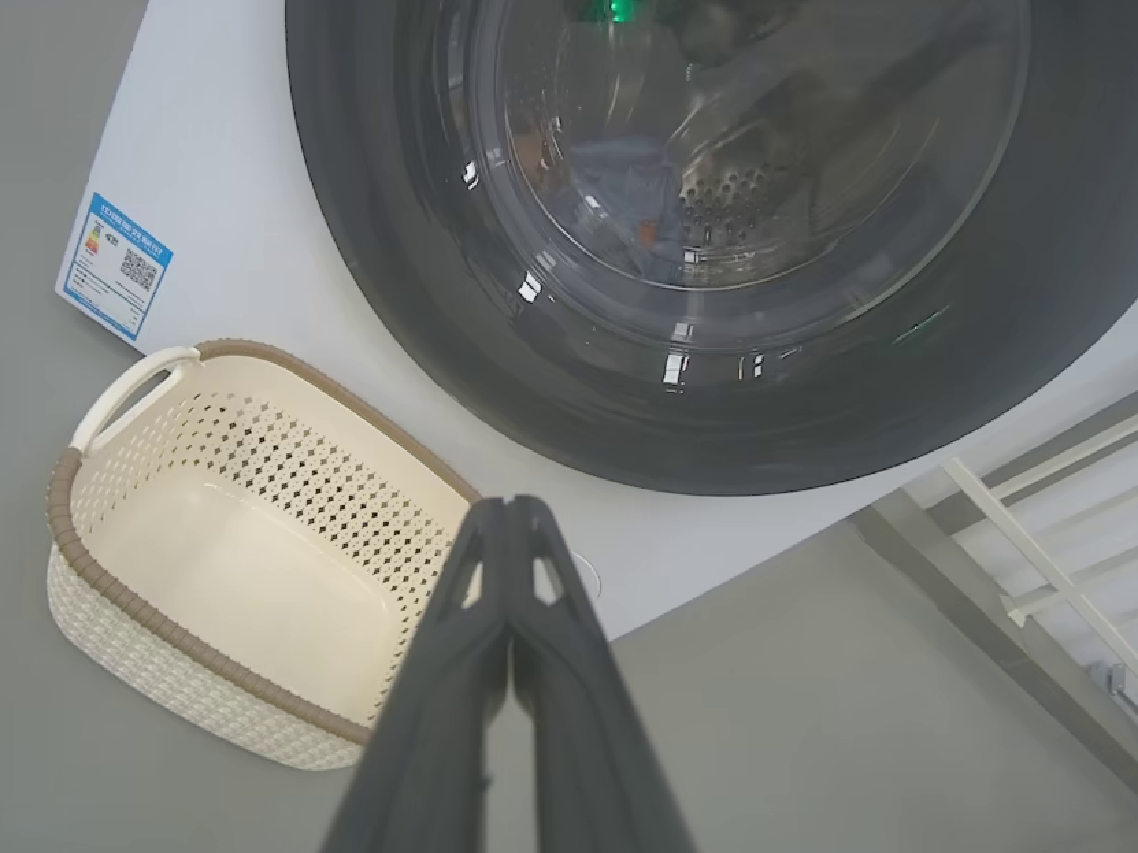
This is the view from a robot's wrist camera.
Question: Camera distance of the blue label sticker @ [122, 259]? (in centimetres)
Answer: 48.6 centimetres.

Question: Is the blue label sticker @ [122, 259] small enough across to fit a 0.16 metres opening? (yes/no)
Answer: Yes.

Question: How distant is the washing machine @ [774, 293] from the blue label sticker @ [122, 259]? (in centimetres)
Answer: 46.0 centimetres.

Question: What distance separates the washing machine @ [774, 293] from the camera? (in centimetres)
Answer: 42.4 centimetres.

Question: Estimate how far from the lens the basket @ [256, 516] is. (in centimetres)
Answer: 54.0 centimetres.

